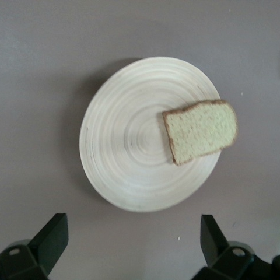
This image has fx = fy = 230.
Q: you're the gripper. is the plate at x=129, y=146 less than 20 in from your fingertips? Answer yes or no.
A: Yes.
